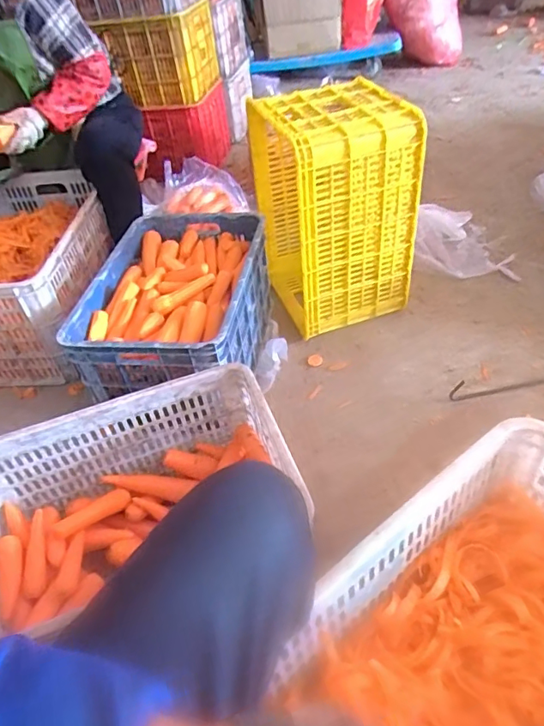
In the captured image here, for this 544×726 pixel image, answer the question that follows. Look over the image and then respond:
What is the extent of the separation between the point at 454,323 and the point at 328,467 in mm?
587

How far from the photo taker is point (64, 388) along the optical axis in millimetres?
1347

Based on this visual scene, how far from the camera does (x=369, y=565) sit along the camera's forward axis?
623 millimetres

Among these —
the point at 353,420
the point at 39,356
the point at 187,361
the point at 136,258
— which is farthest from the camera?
the point at 136,258

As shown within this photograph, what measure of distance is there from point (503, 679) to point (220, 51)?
224.6cm

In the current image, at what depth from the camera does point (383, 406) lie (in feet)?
3.915

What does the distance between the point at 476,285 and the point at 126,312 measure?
980 millimetres

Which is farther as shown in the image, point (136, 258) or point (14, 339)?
point (136, 258)

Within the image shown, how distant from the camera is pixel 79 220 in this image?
1.382 meters

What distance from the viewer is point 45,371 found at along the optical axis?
1.326 m

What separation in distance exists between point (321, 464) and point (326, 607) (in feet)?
1.614

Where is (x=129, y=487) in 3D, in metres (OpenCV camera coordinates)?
(-0.271, 0.235, 0.984)

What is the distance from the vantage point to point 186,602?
421 millimetres

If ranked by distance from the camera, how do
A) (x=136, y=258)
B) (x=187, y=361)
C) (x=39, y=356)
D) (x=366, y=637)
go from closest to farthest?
(x=366, y=637) < (x=187, y=361) < (x=39, y=356) < (x=136, y=258)

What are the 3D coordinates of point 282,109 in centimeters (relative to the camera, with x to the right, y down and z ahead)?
(2.5, -58.8, 120.3)

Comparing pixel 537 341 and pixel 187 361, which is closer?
pixel 187 361

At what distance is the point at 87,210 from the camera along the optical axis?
1456 mm

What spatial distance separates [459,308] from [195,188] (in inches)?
35.03

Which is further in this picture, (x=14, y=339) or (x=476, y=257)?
(x=476, y=257)

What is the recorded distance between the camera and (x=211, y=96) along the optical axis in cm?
199.1

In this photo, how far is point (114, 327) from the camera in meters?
1.185

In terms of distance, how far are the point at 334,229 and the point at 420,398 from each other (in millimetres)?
436

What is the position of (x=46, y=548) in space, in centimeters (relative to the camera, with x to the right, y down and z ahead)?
(-39.5, 32.6, 90.9)
